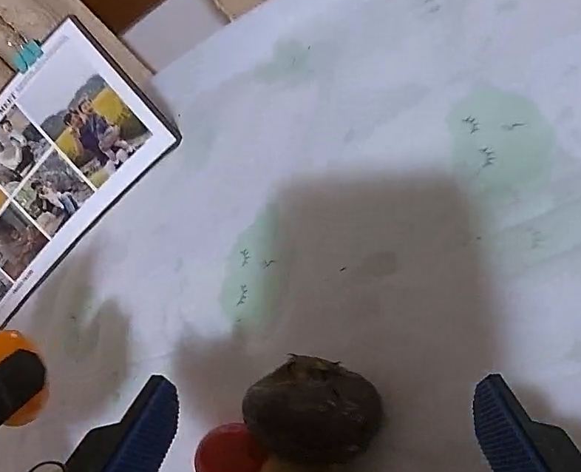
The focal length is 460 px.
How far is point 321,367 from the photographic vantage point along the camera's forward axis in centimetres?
13.1

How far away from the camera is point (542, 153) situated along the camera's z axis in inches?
6.14

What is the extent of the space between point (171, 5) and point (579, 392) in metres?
0.72

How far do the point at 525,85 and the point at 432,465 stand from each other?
165 mm

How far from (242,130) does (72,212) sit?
0.569 ft

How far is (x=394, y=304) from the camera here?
0.520 ft

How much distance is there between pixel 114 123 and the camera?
13.32 inches

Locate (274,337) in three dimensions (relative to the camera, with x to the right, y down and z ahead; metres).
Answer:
(-0.007, 0.041, 0.183)

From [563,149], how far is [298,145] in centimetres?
14.2

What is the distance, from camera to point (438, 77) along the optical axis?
21.6 cm

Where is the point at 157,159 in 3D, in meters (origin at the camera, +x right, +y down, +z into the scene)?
(-0.108, -0.062, 0.354)

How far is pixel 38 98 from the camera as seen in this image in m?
0.32

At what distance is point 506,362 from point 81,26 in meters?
0.36

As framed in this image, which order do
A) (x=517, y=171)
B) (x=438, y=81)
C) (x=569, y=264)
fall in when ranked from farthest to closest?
(x=438, y=81) → (x=517, y=171) → (x=569, y=264)

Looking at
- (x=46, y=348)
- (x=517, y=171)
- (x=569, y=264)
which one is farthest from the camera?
(x=46, y=348)

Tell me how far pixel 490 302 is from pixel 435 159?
7.4 centimetres

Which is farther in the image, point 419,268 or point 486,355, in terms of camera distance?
point 419,268

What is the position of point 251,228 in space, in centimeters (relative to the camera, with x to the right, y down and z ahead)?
(-2.0, -0.4, 23.2)

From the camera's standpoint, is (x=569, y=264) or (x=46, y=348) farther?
(x=46, y=348)

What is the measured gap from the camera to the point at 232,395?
7.00 inches

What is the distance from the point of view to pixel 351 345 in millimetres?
159

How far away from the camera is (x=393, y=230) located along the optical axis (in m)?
0.18
